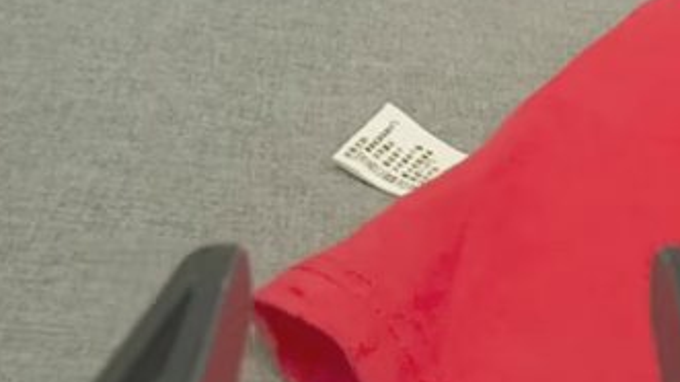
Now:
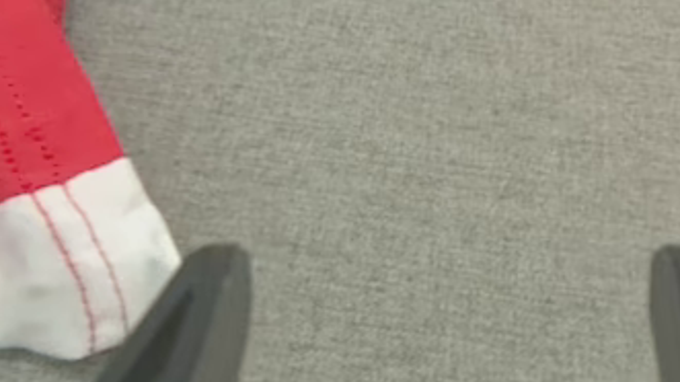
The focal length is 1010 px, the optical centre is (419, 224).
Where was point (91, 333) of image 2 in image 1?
out of view
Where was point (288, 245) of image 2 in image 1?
out of view
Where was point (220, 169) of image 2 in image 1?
out of view
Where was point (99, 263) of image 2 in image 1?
out of view
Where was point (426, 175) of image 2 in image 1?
out of view
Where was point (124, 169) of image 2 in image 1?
out of view
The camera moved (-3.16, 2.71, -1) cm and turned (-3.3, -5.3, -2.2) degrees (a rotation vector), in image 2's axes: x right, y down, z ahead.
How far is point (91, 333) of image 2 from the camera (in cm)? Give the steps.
Match in image 1: out of view, so can't triangulate
Estimated depth ≈ 15.7 cm
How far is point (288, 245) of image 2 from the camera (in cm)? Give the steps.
Match in image 1: out of view, so can't triangulate
Estimated depth ≈ 18.6 cm
